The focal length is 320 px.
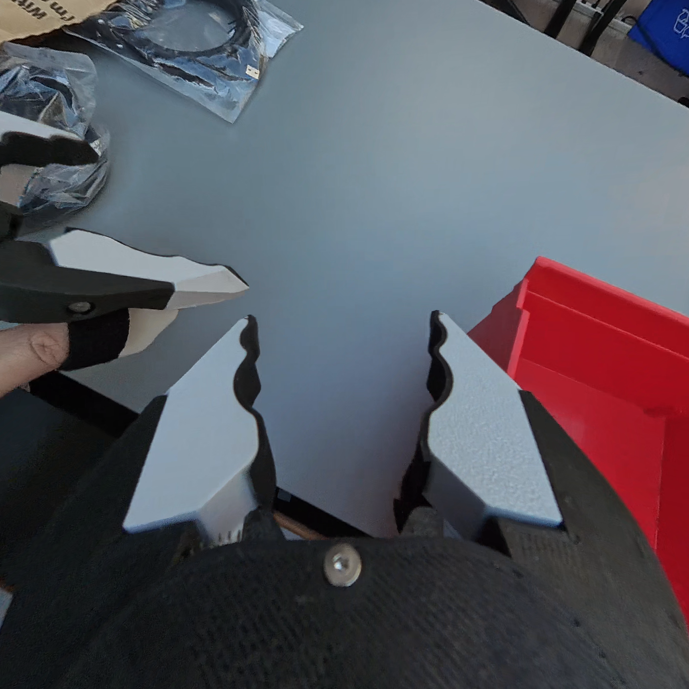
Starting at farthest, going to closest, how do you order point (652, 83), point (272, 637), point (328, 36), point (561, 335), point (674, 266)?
point (652, 83) > point (328, 36) > point (674, 266) > point (561, 335) > point (272, 637)

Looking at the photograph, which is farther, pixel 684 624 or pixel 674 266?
pixel 674 266

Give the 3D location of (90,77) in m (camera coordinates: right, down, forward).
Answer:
(-0.186, -0.196, 0.236)

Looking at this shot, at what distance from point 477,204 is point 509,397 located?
0.279 meters

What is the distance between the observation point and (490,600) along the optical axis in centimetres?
4.6

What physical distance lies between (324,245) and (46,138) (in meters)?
0.176

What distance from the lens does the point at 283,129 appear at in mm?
301

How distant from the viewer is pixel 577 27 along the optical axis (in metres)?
1.796

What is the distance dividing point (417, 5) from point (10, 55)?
0.398 meters

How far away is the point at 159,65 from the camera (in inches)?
11.17

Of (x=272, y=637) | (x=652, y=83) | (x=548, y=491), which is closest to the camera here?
(x=272, y=637)

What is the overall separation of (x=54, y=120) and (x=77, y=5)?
0.145m

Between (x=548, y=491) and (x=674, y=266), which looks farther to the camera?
(x=674, y=266)

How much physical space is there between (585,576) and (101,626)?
0.075 metres

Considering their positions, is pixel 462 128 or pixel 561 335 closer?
pixel 561 335

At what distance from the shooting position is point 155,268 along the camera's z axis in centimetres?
14.2

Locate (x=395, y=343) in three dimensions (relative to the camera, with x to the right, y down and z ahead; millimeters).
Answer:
(43, -1, 261)

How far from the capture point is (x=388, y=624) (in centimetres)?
4.4

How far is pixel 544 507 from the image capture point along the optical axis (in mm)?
62

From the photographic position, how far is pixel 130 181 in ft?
0.881

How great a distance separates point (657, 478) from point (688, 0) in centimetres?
276.9

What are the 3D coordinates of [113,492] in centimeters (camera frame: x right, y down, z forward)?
(-4.6, 3.0, 6.5)

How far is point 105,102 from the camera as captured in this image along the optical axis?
28.3 centimetres
